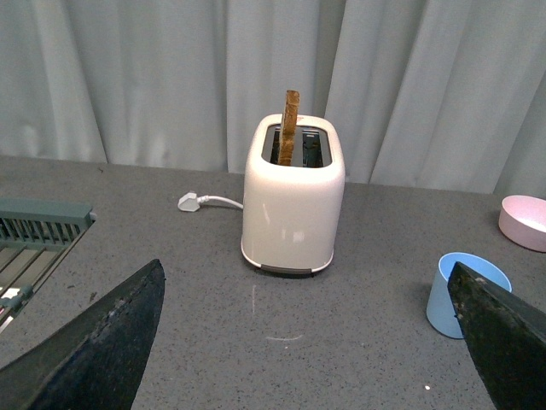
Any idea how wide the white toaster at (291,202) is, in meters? About 0.12 meters
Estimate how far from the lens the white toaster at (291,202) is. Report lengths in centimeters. About 41 centimeters
